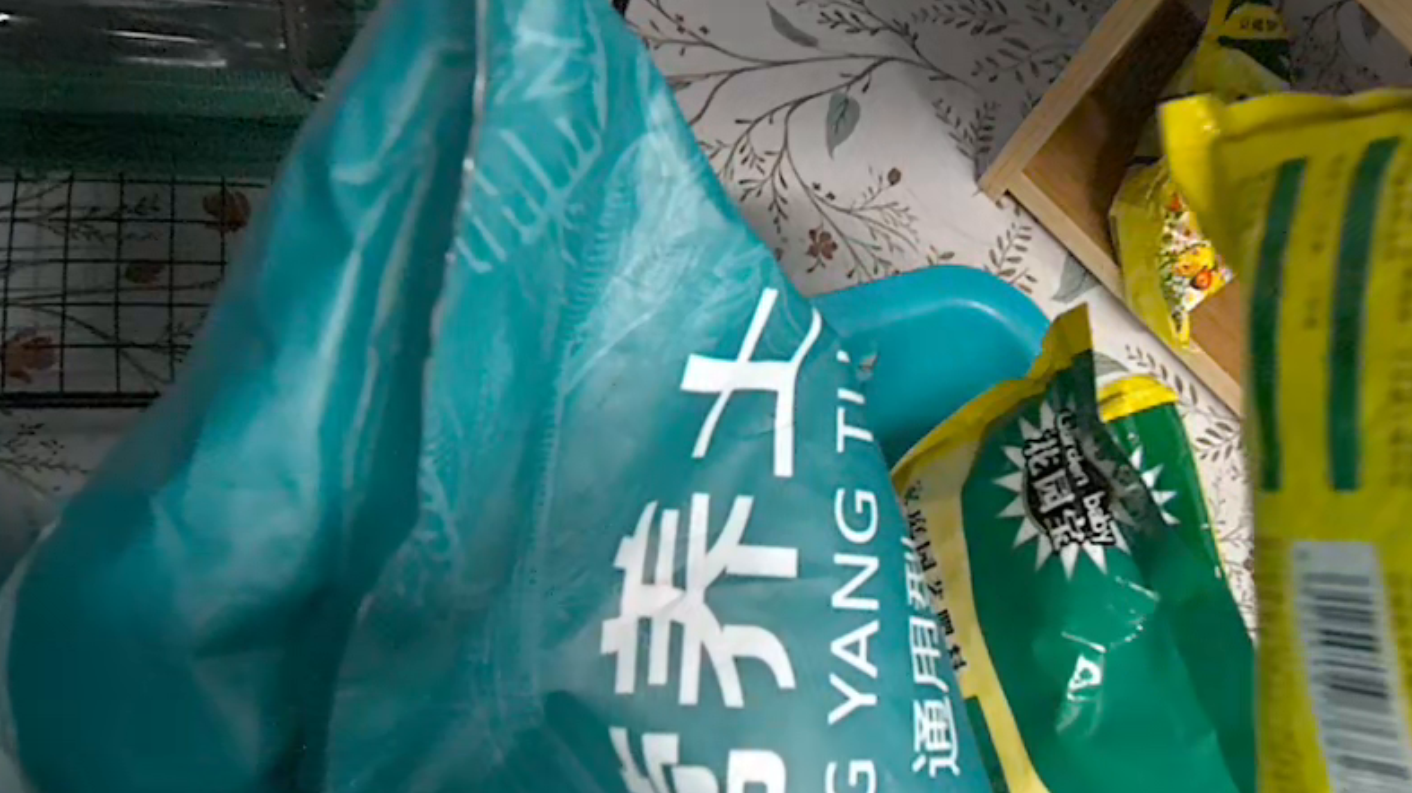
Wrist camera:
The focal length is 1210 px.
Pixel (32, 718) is 9.1in above the table.
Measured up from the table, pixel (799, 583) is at 8.2in.
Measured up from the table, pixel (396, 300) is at 10.4in.
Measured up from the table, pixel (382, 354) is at 10.3in.
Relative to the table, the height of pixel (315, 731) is 9.5in.
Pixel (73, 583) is 9.4in above the table.
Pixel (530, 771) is 8.2in above the table.
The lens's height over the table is 14.7in.
